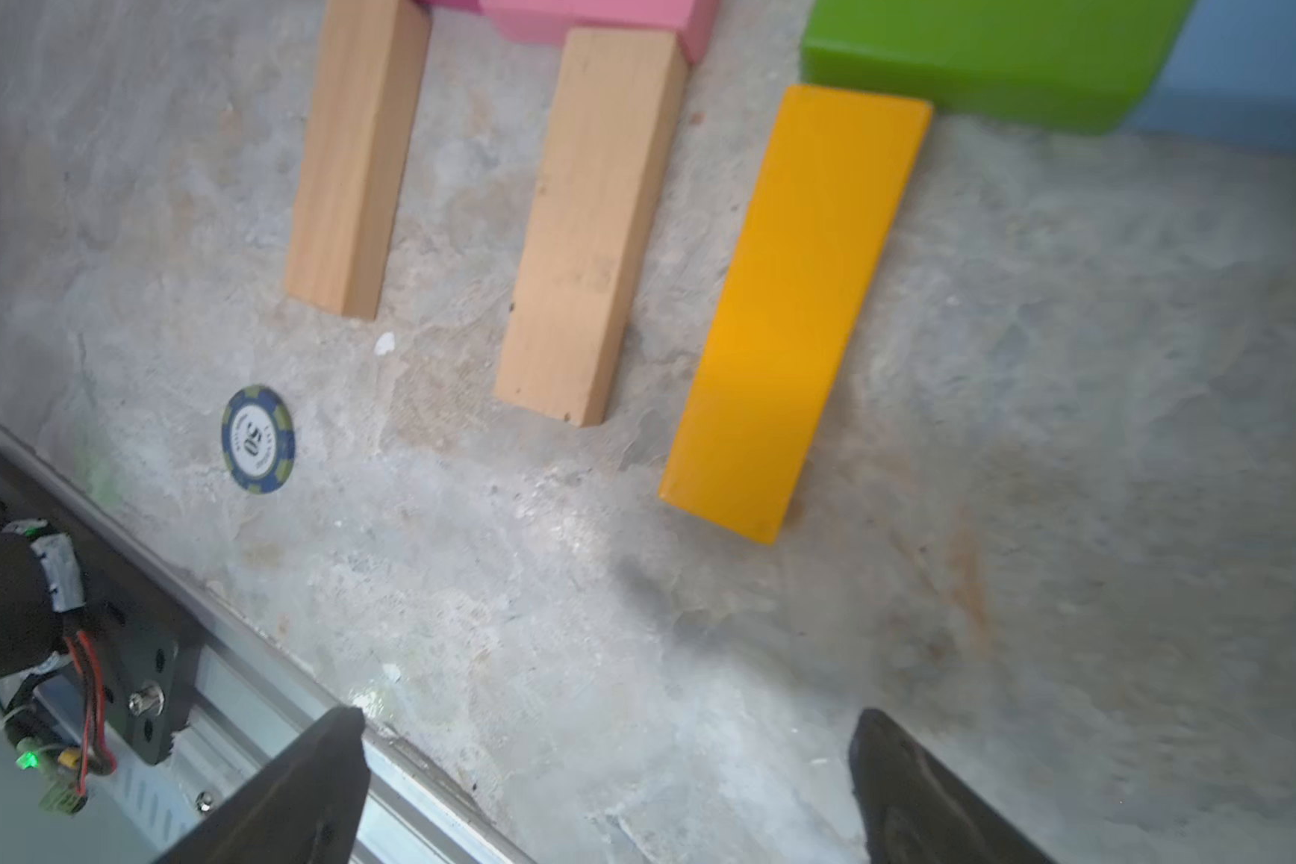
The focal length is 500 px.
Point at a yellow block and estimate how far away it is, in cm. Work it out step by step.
Position in the image: (844, 143)
Edges: (726, 279), (853, 325)
Size in the image = sqrt((853 - 726)^2 + (325 - 279)^2) = 135 px
Real size: about 2.9 cm
Depth = focal length * real size / size in the image = 500 * 2.9 / 135 = 10.7 cm
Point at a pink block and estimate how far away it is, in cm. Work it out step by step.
Position in the image: (536, 0)
Edges: (487, 15), (715, 15)
Size in the image = 715 - 487 = 228 px
Real size: about 6.2 cm
Depth = focal length * real size / size in the image = 500 * 6.2 / 228 = 13.6 cm
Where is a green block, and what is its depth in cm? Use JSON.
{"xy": [1044, 47], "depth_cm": 9.2}
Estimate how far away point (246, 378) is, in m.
0.205
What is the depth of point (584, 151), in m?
0.129
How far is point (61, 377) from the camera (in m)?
0.261
